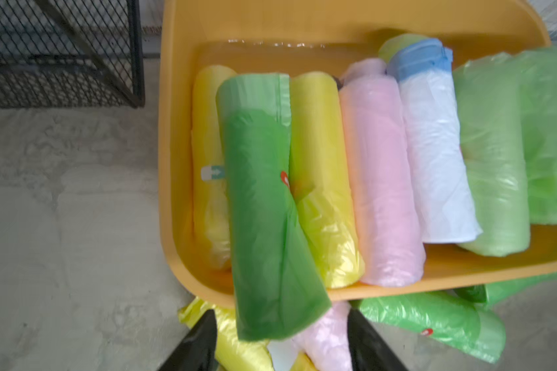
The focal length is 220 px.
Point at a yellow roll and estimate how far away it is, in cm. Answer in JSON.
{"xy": [318, 174], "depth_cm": 13.8}
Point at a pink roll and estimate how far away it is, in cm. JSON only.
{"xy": [387, 220], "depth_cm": 14.2}
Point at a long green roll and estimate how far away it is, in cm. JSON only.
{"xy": [281, 297], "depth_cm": 10.8}
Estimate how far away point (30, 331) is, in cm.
17.6
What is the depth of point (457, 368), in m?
0.229
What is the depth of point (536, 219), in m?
0.174
